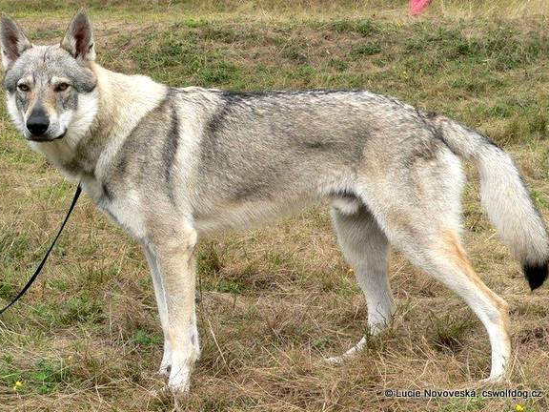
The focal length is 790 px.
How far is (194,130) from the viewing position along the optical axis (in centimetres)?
418

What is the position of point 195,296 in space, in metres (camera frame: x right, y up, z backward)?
(-0.51, -0.58, -5.08)

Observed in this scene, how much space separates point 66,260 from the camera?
5.58m

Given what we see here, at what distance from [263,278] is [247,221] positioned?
116 cm

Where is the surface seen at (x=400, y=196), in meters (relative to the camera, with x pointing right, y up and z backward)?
(0.64, 0.05, -3.97)

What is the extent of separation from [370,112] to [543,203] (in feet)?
10.4

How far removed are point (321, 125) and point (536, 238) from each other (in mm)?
1263

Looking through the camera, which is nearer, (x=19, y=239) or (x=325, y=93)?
(x=325, y=93)

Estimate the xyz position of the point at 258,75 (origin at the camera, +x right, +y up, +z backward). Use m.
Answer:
(-0.23, 1.89, -11.41)

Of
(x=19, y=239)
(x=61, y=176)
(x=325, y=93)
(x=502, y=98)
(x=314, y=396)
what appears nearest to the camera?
(x=314, y=396)

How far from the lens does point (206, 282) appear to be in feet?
17.5

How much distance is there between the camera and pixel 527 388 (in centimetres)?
363

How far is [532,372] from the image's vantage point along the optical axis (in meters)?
3.75

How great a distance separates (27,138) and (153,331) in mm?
1441

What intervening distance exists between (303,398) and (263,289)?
5.53 ft

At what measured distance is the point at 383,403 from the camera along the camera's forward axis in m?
3.59

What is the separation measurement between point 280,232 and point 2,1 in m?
16.3

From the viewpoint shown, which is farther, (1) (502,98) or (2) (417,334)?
(1) (502,98)

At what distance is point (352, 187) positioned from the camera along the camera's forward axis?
161 inches

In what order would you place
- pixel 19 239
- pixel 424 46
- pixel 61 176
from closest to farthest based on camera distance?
pixel 19 239
pixel 61 176
pixel 424 46

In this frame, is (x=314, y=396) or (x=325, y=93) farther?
(x=325, y=93)

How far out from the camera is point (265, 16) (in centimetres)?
1430

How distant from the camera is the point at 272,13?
50.6 ft
